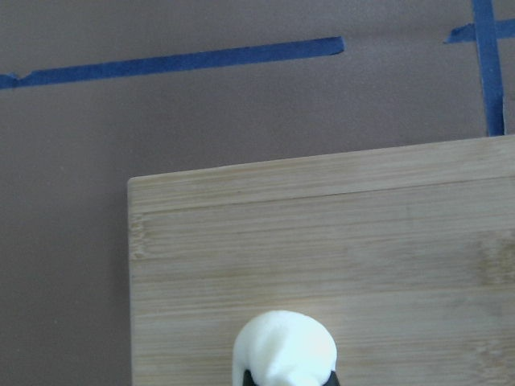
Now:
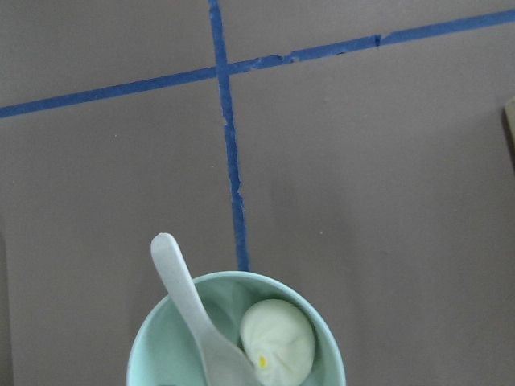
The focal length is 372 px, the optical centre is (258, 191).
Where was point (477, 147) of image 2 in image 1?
[96, 236]
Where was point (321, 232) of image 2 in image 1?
out of view
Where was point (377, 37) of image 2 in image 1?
[15, 76]
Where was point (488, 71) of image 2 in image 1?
[131, 134]
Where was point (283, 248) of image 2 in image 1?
out of view
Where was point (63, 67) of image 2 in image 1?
out of view
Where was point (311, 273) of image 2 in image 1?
out of view
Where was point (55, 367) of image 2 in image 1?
out of view
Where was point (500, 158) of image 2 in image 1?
[120, 255]
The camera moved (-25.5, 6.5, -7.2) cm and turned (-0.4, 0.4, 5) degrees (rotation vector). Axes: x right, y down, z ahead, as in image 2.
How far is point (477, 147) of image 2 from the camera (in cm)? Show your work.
Same point in image 1: (96, 236)
Lens distortion: small
Without the rotation = (96, 236) rotated by (0.4, -0.4, -5) degrees = (98, 248)
Parallax in x = 98 - 477 = -379 px
Pixels from centre = 98 - 258 = -160 px
Depth = (focal length * move right - pixels from centre * move ahead) / parallax = (372 * (-25.5) - (-160) * (-7.2)) / (-379) = (-9486 - 1152) / (-379) = -10638 / (-379) = 28.1 cm
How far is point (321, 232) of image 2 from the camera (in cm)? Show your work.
Same point in image 1: out of view, so can't triangulate
Depth by eye ≈ 29.0 cm
